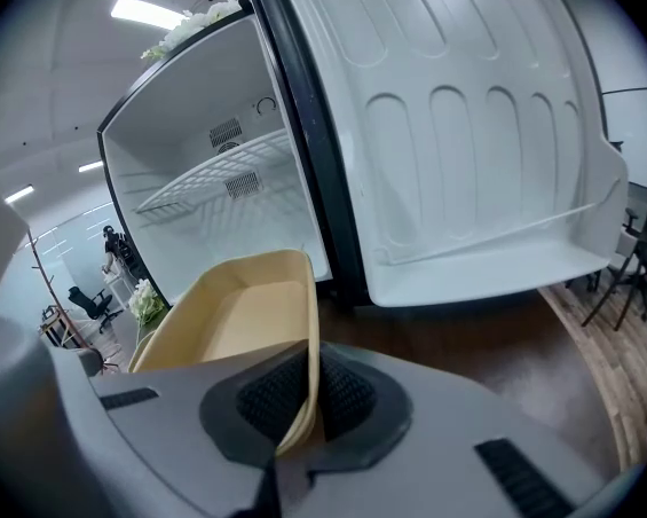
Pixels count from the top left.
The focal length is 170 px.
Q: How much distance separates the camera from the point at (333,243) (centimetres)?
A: 19.2 cm
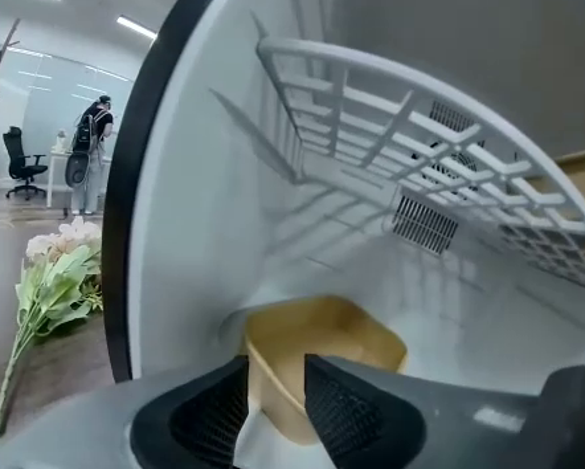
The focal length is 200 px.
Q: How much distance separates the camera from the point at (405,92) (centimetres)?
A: 22.2 cm
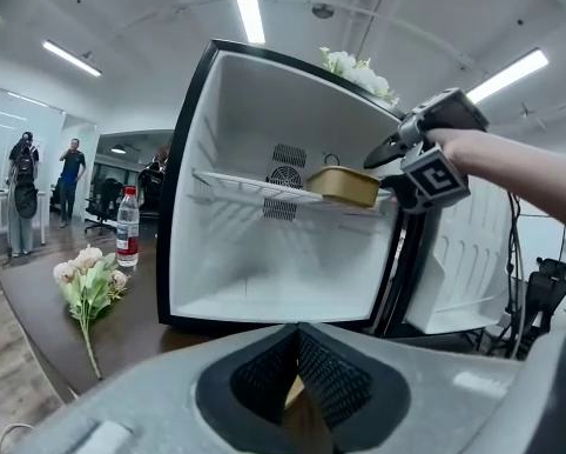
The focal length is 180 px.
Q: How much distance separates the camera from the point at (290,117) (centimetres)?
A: 36.9 cm
